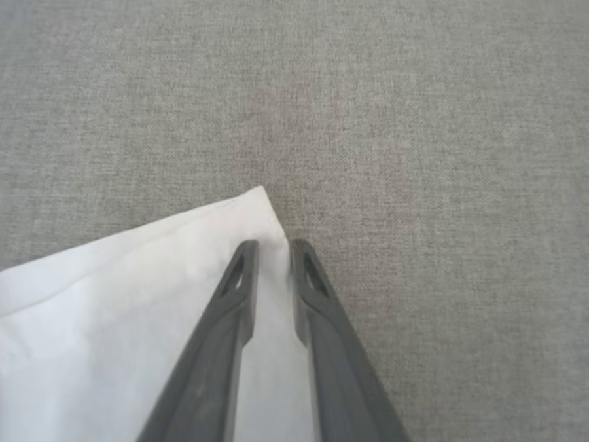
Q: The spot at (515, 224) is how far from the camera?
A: 11.6 centimeters
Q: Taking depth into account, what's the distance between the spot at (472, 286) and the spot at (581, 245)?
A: 4.6 centimeters
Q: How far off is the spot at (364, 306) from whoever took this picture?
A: 10.7 centimeters
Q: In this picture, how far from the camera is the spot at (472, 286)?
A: 11.1 centimeters
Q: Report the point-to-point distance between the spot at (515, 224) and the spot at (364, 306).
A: 6.3 centimeters
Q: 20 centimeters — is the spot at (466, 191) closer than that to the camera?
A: Yep
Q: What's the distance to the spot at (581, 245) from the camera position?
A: 11.7 centimeters
